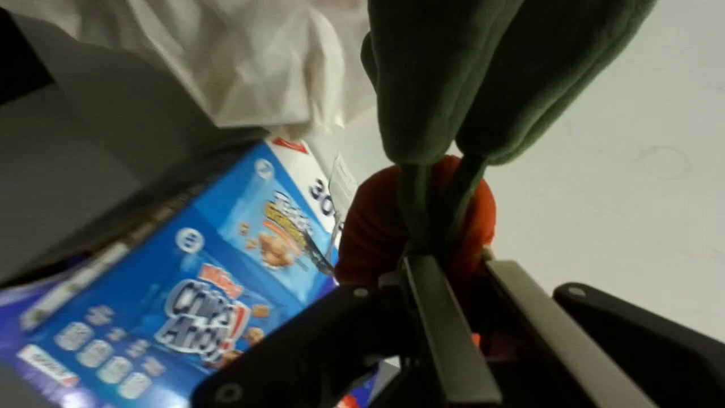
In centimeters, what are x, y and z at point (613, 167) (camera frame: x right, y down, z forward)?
(16.0, -2.5, 26.6)

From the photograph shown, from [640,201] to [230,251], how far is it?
276 millimetres

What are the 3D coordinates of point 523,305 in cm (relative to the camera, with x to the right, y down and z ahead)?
(4.0, 2.5, 10.5)

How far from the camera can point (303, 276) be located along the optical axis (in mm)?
339

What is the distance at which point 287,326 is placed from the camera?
0.338 feet

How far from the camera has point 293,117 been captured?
28.4 cm

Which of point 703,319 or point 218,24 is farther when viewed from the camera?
point 703,319

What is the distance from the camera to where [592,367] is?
0.081 m

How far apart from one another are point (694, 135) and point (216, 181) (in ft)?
0.963

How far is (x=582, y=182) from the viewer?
0.281m

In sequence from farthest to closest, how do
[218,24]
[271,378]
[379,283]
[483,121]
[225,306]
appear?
[225,306], [218,24], [379,283], [483,121], [271,378]

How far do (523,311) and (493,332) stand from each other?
2.6cm

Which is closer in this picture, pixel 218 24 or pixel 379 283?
pixel 379 283

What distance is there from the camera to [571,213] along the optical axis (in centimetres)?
30.0

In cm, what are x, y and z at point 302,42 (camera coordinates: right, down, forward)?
(-3.7, -9.9, 25.1)

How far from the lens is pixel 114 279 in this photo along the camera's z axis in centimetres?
23.4

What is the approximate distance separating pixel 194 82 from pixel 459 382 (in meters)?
0.238

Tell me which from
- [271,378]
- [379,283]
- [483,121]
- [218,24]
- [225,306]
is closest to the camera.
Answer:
[271,378]

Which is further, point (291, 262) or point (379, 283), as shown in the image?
point (291, 262)

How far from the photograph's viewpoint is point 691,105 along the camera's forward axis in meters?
0.227

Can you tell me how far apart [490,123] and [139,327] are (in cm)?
22.8

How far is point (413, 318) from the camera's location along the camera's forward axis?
107 millimetres

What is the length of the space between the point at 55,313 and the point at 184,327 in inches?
2.72
